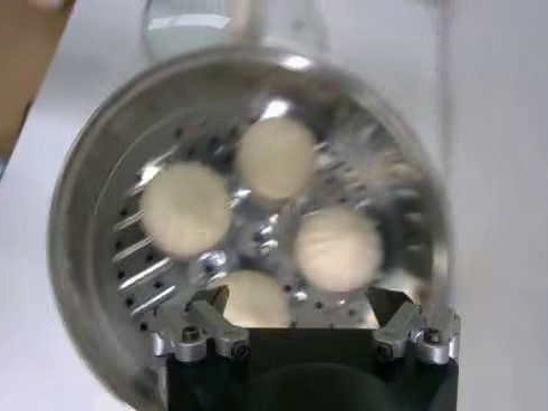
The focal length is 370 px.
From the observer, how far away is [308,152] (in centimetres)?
32.8

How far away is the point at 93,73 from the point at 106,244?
31.7cm

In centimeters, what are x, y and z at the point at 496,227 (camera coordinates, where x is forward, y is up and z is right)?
(46.1, -2.8, 28.6)

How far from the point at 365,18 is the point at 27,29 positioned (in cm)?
131.6

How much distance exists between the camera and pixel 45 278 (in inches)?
16.59

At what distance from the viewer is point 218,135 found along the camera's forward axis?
0.357 meters

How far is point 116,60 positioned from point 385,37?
0.442 m

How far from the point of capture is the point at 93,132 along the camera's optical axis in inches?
10.33

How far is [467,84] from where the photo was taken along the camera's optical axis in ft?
1.865

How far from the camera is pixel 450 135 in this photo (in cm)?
58.2

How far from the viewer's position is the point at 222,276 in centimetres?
31.6

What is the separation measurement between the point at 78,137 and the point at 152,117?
7.9 centimetres

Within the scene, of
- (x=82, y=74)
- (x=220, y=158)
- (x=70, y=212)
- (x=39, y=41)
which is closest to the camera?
(x=70, y=212)

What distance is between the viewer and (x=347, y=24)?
62.4 cm

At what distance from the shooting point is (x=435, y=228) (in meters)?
0.294

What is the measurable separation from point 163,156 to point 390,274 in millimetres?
231

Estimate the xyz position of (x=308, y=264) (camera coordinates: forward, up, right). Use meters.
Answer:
(0.308, -0.049, 0.029)

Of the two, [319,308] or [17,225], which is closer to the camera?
[319,308]

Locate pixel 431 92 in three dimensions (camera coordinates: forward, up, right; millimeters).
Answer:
(618, 194, 270)

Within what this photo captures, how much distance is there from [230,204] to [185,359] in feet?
0.619

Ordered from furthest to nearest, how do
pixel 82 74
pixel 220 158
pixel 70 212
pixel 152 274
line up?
pixel 82 74, pixel 220 158, pixel 152 274, pixel 70 212

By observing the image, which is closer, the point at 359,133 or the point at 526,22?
the point at 359,133
